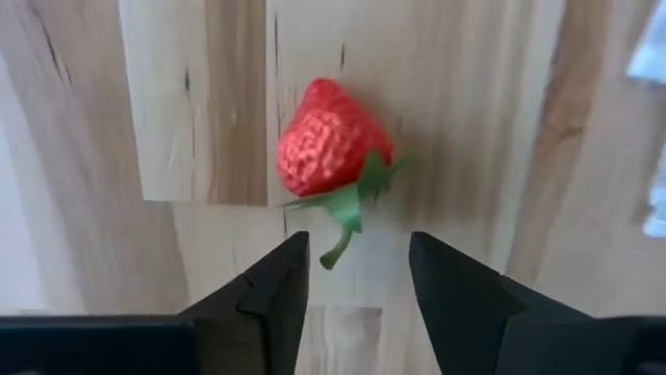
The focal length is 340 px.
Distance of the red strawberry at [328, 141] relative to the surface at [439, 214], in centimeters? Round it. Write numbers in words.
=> Six centimetres.
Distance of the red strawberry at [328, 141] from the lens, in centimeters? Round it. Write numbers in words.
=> Eight centimetres.
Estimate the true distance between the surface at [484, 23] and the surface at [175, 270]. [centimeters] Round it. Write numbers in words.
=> Fourteen centimetres.
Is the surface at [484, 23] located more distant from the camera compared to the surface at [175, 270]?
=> No.
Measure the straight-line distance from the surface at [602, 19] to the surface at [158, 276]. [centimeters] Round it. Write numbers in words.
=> Seventeen centimetres.
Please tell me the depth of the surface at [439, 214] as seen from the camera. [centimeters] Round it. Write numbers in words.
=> Twelve centimetres.
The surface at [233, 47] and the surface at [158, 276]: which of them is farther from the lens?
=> The surface at [158, 276].
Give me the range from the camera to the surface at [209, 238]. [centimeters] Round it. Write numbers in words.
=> Twelve centimetres.
